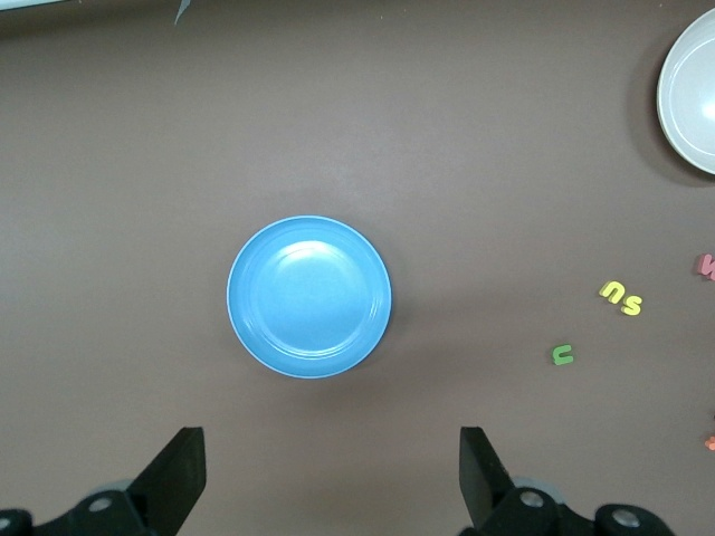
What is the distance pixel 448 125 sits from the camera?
52.4cm

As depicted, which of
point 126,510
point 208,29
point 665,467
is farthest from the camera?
point 665,467

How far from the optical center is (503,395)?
0.553 m

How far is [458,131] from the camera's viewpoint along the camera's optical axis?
52.4cm

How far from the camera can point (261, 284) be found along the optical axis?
535 millimetres

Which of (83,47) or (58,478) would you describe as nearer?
(83,47)

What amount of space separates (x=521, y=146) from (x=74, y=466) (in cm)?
71.0

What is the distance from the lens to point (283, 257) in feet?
1.749

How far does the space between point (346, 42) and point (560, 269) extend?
14.99 inches

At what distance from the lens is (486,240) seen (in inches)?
21.10

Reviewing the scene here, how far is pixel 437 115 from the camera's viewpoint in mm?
523

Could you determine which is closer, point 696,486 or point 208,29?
point 208,29

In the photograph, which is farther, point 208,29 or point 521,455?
point 521,455

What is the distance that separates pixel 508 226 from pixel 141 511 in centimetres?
50.1

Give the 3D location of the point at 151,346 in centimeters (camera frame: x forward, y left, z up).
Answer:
(55.4, 27.0, -9.5)

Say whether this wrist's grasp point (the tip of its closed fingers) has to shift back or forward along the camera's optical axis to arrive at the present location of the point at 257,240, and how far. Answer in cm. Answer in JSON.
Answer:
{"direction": "forward", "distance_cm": 35.3}

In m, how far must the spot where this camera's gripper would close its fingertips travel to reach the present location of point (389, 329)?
0.386

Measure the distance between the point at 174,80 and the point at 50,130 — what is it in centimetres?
16.8

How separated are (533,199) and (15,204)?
648 mm

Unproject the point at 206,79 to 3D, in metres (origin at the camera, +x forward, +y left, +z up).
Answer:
(0.524, 0.189, 0.235)

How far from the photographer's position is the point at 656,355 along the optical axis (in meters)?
0.545

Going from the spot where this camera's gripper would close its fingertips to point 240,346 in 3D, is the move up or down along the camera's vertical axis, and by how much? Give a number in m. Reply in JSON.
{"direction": "down", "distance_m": 0.032}

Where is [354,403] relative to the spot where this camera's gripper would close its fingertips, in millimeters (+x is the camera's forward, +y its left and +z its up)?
(392, -2, -106)

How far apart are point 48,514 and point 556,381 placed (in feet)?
2.282

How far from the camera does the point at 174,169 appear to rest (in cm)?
53.4

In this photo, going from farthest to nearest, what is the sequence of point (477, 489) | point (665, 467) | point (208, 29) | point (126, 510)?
point (665, 467)
point (208, 29)
point (477, 489)
point (126, 510)

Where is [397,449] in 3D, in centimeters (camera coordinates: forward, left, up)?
(56.1, -4.7, -23.0)
